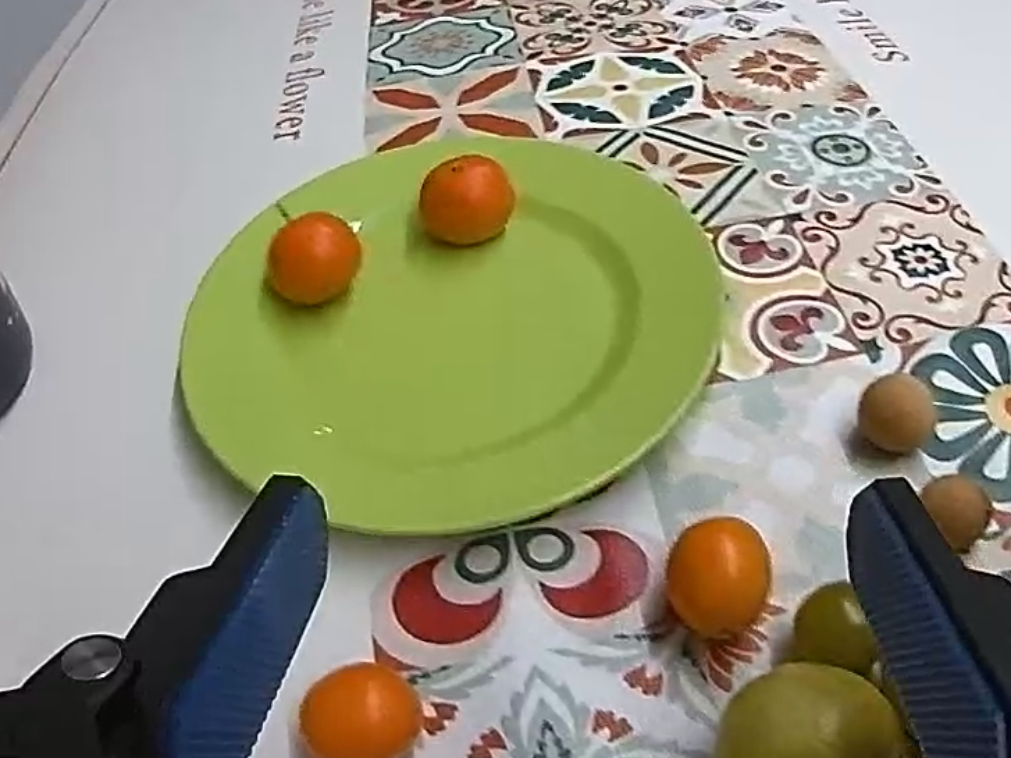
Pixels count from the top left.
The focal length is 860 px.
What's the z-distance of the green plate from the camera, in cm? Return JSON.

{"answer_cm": 31.9}

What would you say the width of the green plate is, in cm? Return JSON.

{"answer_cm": 21.5}

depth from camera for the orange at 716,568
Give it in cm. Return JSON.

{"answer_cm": 23.3}

